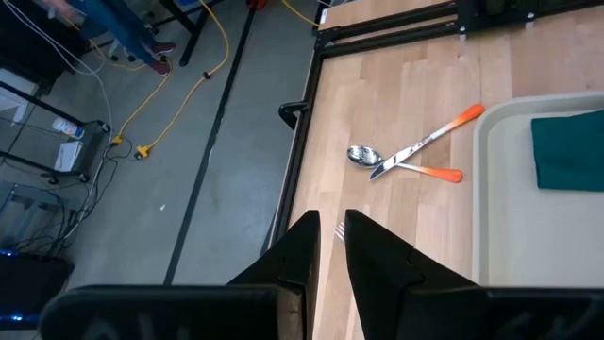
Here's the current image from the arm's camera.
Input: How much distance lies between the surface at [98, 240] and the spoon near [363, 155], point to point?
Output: about 8.3 feet
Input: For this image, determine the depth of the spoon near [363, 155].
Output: about 1.9 feet
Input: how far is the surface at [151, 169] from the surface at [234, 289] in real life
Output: about 8.7 feet
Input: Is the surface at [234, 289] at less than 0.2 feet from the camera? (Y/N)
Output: Y
